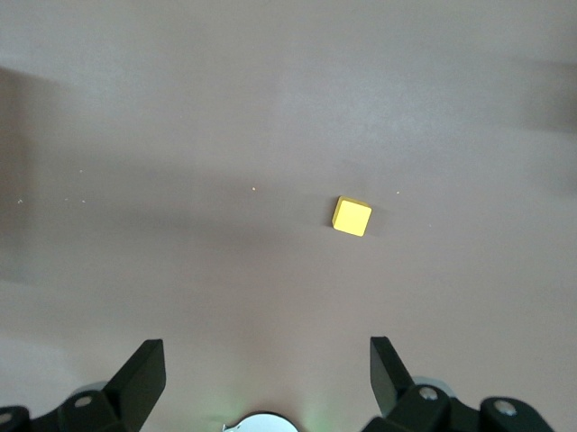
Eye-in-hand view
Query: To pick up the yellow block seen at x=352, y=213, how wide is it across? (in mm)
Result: 53
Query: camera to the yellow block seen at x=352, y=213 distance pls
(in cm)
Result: 56.1
